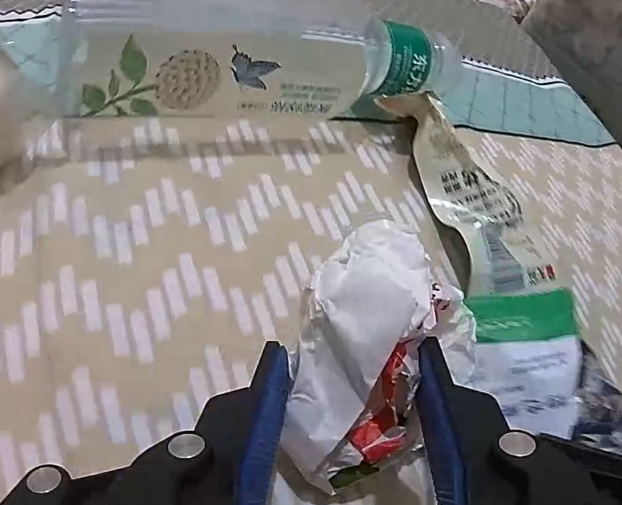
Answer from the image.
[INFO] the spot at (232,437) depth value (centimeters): 8.4
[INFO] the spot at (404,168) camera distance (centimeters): 23.8
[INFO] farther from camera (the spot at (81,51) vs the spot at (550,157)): spot at (550,157)
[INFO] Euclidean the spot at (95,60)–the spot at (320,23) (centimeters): 9.1
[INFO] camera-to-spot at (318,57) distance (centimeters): 18.6
